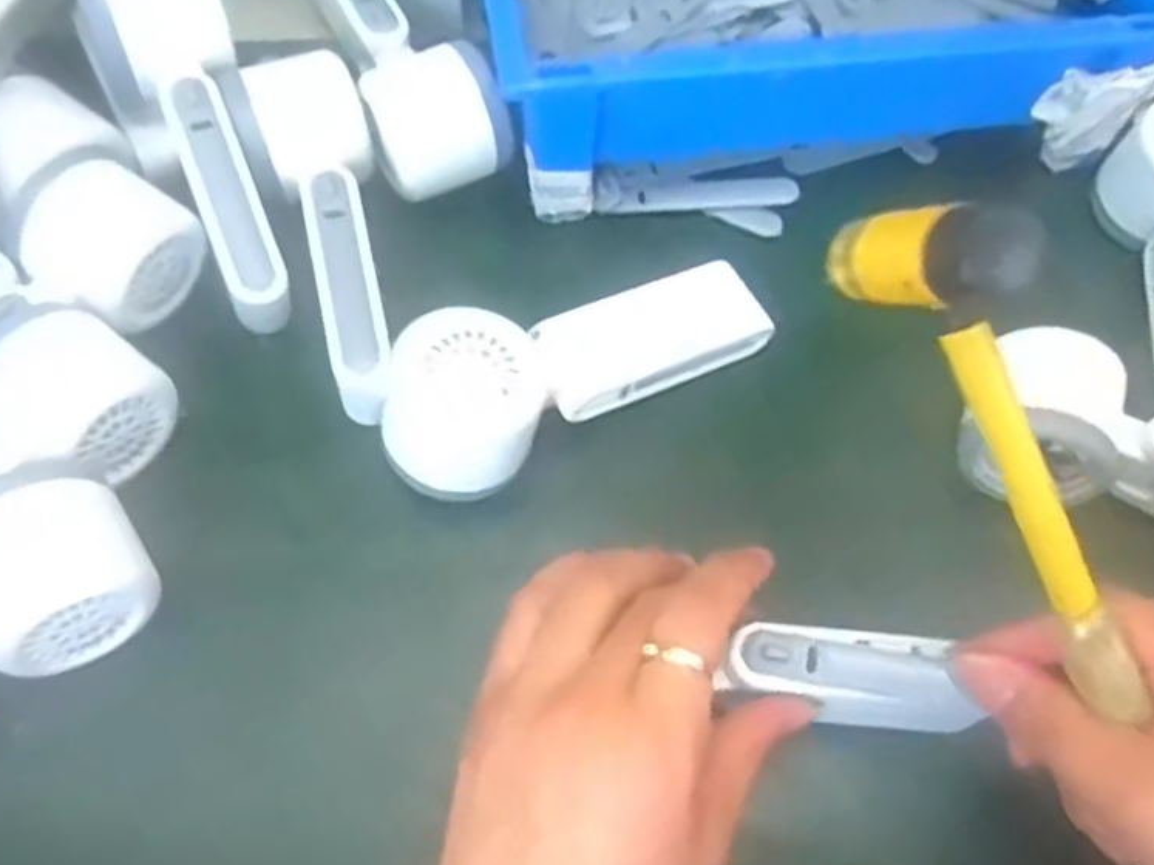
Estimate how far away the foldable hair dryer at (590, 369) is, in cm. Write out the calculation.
Endpoints: (384, 449), (732, 266)
Physical size ≈ 15.8 cm
Apparent size = √((732 − 384)² + (449 − 266)²) = 393 px
Focal length ≈ 1040 px
Distance from the camera = focal length × physical size / apparent size = 1040 × 15.8 / 393 = 41.8 cm
